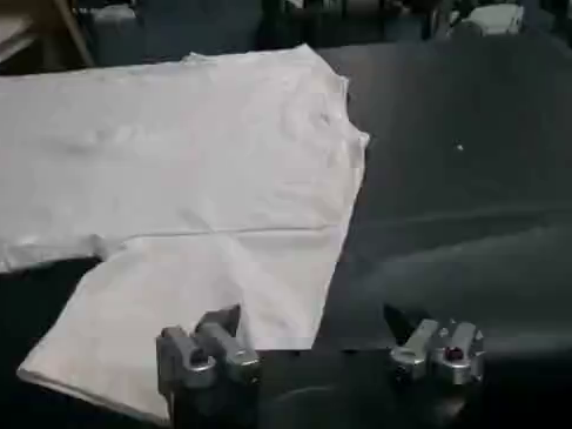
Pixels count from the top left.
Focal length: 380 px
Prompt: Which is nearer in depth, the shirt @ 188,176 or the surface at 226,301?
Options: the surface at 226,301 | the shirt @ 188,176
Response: the surface at 226,301

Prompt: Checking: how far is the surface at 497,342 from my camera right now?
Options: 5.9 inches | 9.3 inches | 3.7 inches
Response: 9.3 inches

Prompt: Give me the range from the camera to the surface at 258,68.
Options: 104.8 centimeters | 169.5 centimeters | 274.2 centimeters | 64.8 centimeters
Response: 64.8 centimeters

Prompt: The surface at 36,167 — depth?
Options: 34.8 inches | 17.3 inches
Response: 17.3 inches

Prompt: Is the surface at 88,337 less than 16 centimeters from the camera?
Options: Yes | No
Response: No

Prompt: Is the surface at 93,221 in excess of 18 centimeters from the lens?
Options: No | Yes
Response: Yes

